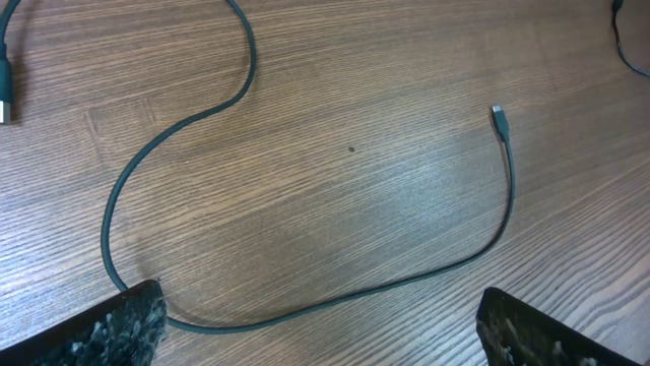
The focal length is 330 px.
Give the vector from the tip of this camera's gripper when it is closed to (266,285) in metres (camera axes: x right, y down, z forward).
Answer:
(-0.042, 0.040, 0.145)

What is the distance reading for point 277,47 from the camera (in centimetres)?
27.4

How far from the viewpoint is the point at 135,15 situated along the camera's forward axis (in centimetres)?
23.7

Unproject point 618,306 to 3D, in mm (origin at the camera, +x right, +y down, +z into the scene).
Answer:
(340, 142, 379)

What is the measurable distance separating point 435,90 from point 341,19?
114 mm

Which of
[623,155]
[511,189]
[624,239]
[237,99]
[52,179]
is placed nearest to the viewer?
[52,179]

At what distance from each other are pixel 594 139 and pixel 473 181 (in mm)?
218

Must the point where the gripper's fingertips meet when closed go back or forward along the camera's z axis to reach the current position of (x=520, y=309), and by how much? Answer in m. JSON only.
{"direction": "back", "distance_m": 0.018}

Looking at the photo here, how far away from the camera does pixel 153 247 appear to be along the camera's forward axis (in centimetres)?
21.8

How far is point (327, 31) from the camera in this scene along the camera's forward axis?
29.4cm

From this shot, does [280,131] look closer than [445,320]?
Yes

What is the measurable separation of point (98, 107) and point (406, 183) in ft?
0.804

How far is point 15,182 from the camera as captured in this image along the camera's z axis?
0.197 metres

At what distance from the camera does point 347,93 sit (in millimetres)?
291

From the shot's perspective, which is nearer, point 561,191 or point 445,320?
point 445,320

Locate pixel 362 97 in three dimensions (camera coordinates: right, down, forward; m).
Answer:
(0.033, -0.078, 0.296)

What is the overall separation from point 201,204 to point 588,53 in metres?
0.525

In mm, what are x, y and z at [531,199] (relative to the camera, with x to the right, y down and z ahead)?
(223, 17, 354)

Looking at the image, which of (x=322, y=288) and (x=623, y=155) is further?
(x=623, y=155)

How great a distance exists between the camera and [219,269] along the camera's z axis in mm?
230

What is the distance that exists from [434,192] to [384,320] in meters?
0.123

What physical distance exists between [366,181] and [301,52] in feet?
0.406

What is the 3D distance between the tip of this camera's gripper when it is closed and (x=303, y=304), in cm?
16.4

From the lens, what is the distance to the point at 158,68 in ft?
0.778

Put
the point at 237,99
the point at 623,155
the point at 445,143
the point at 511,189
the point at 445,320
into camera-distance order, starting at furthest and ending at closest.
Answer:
the point at 623,155 > the point at 511,189 > the point at 445,143 > the point at 445,320 > the point at 237,99

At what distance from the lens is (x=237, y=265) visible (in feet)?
0.772

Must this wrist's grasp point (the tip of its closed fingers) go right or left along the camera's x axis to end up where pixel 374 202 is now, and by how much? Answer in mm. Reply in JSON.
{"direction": "right", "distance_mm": 43}
